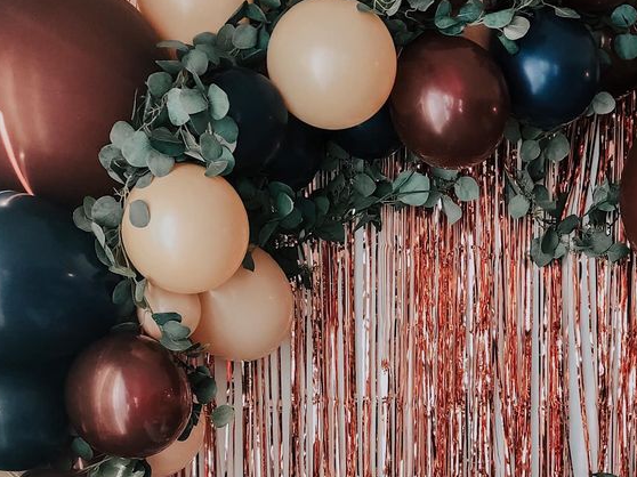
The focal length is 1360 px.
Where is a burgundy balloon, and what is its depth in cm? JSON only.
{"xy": [449, 100], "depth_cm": 237.7}
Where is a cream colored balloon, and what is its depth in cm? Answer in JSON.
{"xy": [331, 62], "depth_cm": 227.4}
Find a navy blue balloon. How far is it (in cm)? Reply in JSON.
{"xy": [551, 71], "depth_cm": 245.4}
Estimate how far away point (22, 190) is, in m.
2.217
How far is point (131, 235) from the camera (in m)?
2.183
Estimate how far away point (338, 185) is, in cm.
269.6
